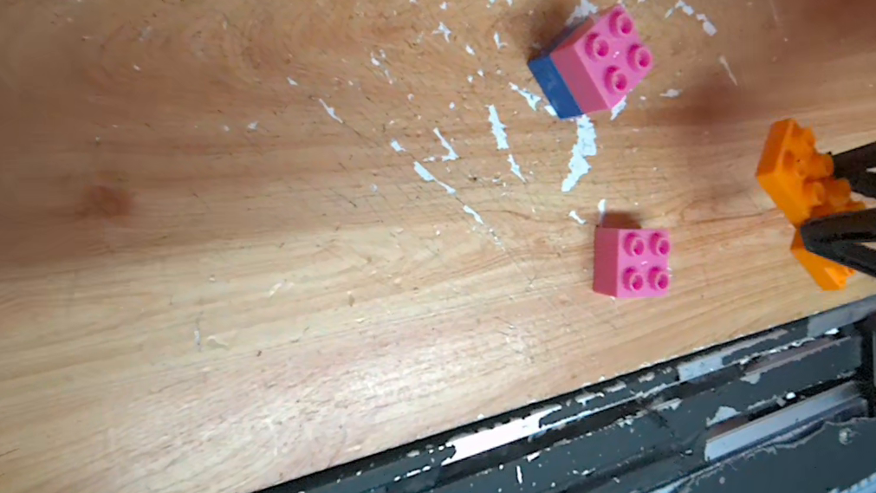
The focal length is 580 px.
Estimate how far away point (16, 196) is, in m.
0.201
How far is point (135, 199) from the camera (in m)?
0.215
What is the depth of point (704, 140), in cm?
32.7
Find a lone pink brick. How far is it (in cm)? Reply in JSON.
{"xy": [632, 260], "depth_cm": 28.5}
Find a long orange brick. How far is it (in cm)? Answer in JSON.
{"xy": [800, 171], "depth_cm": 26.7}
